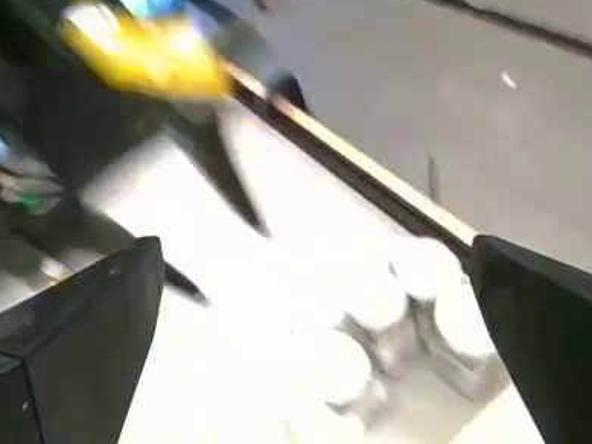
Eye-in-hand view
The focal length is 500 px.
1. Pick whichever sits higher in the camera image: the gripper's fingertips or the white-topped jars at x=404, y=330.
The gripper's fingertips.
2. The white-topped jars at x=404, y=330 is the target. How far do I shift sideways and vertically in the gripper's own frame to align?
Right: 0.090 m; down: 0.195 m.
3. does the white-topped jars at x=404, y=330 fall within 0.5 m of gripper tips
Yes.
